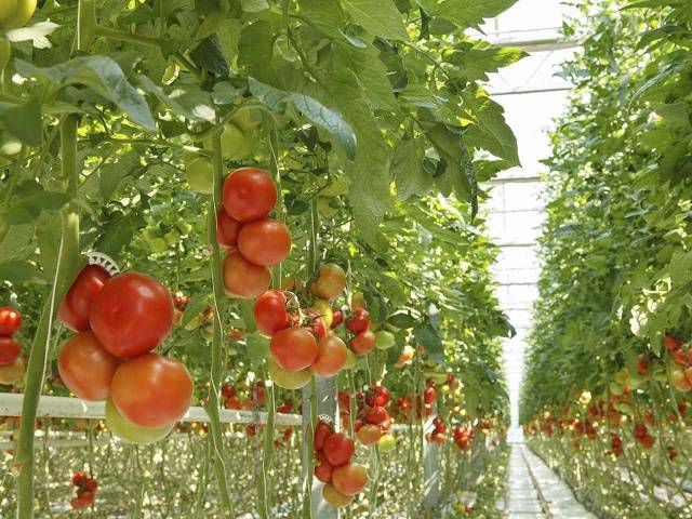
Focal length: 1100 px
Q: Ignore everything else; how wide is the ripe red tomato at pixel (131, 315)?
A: 7.6cm
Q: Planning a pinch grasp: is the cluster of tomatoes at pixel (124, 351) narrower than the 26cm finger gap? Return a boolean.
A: true
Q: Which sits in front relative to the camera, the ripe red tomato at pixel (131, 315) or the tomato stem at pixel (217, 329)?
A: the ripe red tomato
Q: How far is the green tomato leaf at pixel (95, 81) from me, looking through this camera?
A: 87.9cm
